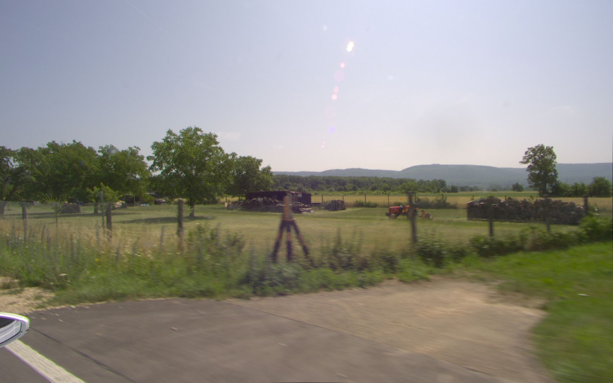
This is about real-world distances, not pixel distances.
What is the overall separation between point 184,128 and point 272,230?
1791 cm

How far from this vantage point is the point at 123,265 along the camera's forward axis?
6630 millimetres

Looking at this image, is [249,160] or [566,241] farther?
[249,160]

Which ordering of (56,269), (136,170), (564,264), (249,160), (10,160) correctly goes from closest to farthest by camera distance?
1. (56,269)
2. (564,264)
3. (10,160)
4. (136,170)
5. (249,160)

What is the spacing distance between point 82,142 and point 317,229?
125 feet

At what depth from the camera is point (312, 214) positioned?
34.3 meters

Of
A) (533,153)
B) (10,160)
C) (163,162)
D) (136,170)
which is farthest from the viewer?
(533,153)

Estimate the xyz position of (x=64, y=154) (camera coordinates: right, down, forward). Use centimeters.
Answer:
(-2911, -494, 3766)

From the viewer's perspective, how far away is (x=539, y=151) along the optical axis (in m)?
71.0

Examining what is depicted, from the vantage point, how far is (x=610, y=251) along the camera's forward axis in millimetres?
11450

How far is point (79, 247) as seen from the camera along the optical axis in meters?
6.61

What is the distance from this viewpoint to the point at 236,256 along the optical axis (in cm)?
680

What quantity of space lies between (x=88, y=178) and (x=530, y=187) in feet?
292

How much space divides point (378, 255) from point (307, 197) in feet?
114

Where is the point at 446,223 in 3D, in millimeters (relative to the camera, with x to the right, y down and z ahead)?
(9907, 1783, 22312)

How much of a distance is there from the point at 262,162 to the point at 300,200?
13237 mm

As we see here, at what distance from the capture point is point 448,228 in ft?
65.7

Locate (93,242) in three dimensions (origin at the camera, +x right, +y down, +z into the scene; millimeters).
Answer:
(-5512, 1122, 8107)

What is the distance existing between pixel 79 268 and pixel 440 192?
39998 millimetres

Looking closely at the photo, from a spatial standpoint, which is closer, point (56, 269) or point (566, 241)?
point (56, 269)

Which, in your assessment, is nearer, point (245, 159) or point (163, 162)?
point (163, 162)

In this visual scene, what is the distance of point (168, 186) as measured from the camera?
28995 millimetres

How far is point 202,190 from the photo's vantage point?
2999cm
